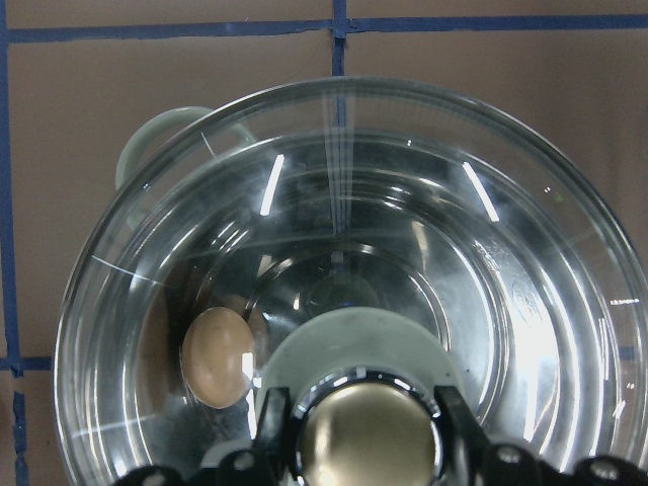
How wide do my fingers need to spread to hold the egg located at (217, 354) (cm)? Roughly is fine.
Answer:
4 centimetres
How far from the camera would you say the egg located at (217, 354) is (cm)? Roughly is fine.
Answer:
27 centimetres
